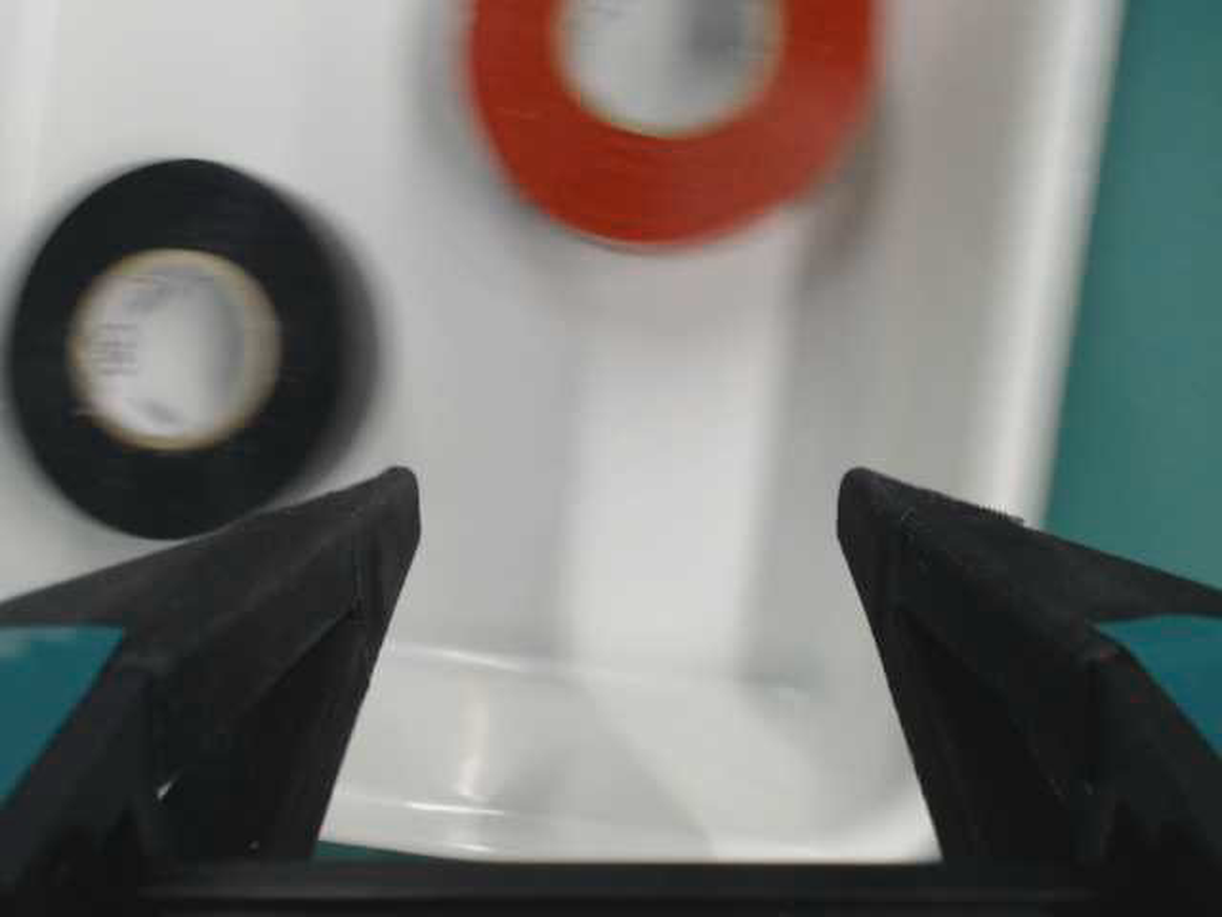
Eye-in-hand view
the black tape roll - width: 6.7 cm
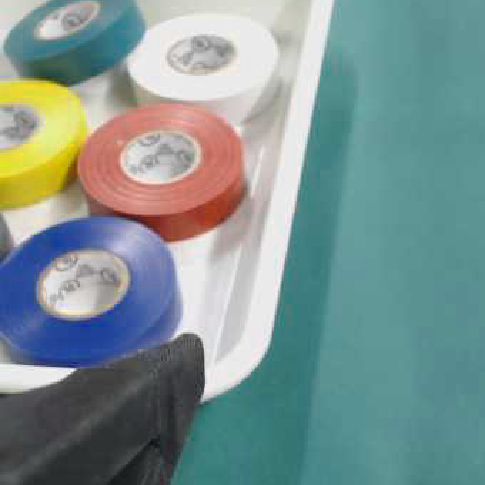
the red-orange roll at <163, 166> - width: 7.4 cm
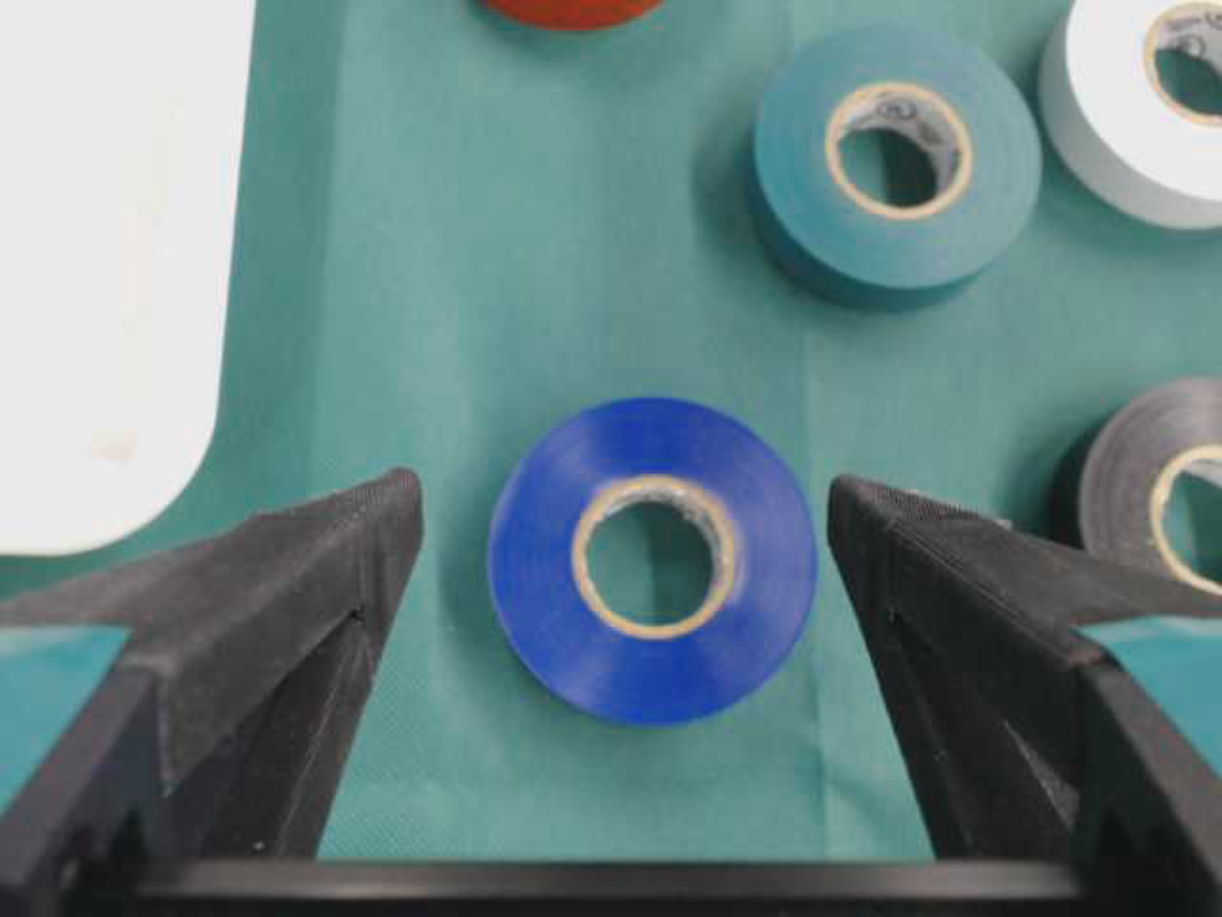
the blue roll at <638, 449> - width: 7.3 cm
